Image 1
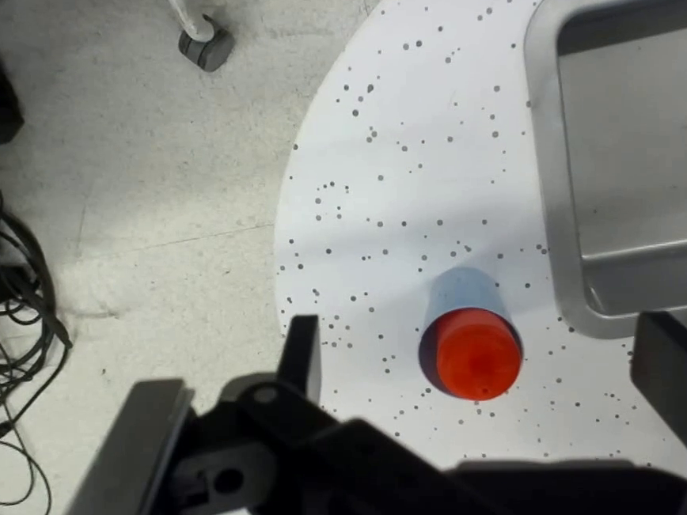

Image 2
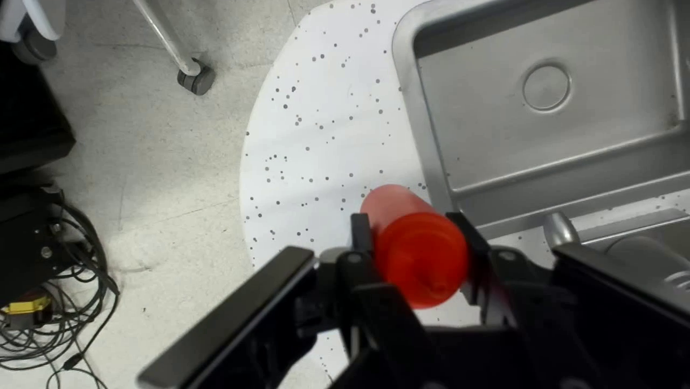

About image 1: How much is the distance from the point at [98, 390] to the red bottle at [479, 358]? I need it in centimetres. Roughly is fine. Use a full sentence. The red bottle at [479, 358] lies at a distance from the point at [98, 390] of about 99cm.
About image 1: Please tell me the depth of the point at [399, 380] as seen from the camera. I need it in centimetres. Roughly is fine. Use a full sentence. The range from the camera to the point at [399, 380] is 34cm.
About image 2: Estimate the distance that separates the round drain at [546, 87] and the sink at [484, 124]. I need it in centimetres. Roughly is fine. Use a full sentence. The real-world distance between the round drain at [546, 87] and the sink at [484, 124] is approximately 6cm.
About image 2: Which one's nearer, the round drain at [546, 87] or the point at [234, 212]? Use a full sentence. Comparing the round drain at [546, 87] and the point at [234, 212], the smaller distance from the camera belongs to the round drain at [546, 87].
